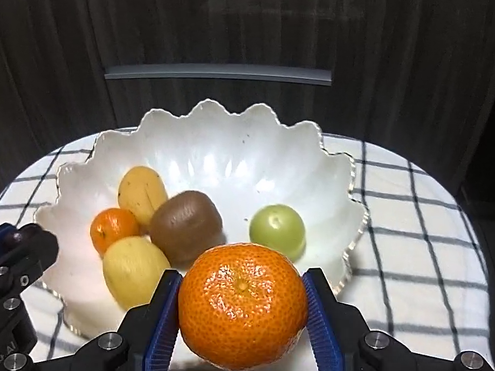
Tell me how wide the large orange at <241, 299> is. [meters] Leave out the unit.
0.041
Which one is more distant from the lens: the white scalloped bowl or the large orange at <241, 299>?
white scalloped bowl
how far is the large orange at <241, 299> from the white scalloped bowl at <247, 161> in real life
[meters] Leave out the unit.
0.285
